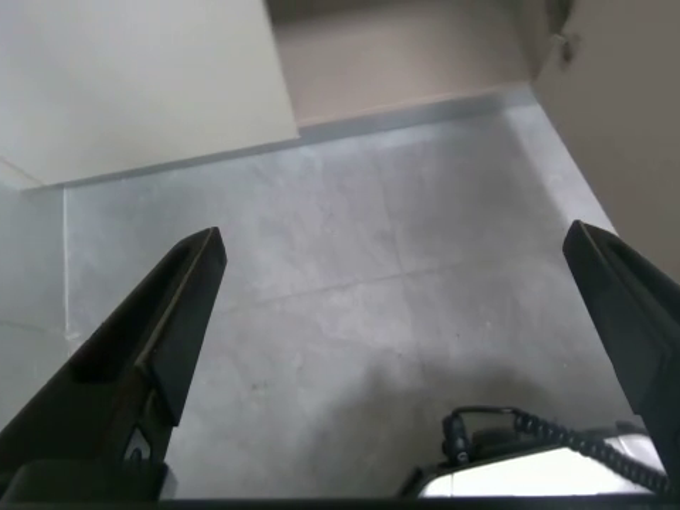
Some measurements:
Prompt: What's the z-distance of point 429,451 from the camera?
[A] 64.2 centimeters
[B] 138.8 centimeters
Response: [A] 64.2 centimeters

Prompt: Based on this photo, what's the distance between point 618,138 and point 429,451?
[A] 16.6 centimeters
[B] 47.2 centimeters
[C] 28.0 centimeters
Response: [B] 47.2 centimeters

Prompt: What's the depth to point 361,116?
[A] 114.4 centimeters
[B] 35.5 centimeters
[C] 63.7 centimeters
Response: [C] 63.7 centimeters

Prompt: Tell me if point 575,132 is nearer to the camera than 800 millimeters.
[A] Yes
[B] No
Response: [A] Yes

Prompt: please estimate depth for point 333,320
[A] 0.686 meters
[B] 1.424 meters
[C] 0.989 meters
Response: [A] 0.686 meters

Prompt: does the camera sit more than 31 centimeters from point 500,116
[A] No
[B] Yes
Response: [B] Yes

